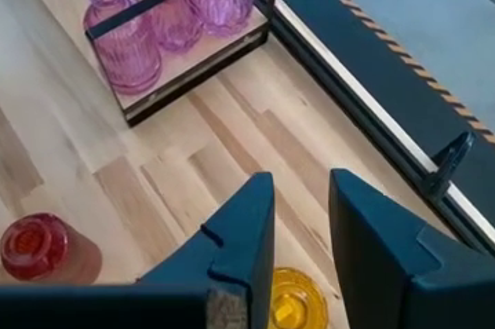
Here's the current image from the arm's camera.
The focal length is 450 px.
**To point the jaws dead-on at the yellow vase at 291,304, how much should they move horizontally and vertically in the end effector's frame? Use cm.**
right 1 cm, then down 22 cm

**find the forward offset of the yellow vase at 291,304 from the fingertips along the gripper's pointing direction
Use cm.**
19 cm

